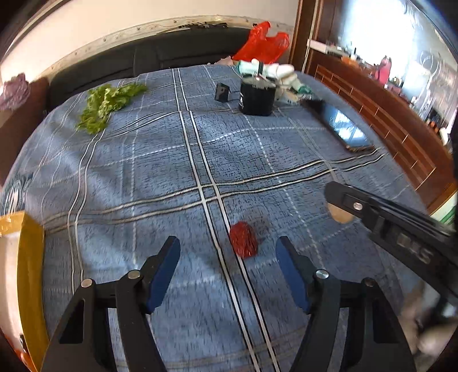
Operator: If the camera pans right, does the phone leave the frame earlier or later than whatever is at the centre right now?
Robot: later
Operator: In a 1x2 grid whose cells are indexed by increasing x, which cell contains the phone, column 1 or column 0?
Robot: column 1
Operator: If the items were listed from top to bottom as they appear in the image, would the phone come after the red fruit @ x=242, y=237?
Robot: no
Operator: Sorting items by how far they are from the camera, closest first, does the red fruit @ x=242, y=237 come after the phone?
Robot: no
